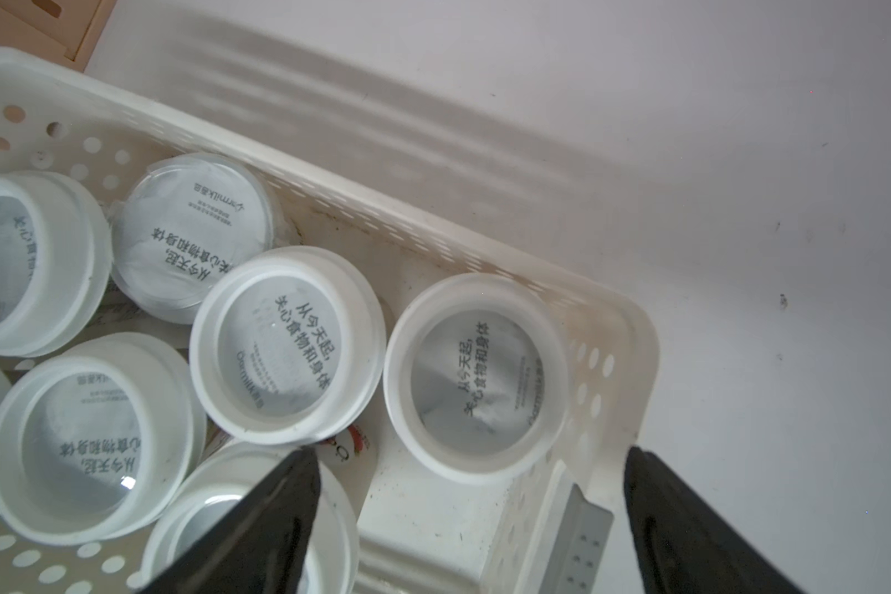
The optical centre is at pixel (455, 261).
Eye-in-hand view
pos of the yogurt cup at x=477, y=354 relative to cam, x right, y down, z forward, in m
0.005, 0.034, 0.141
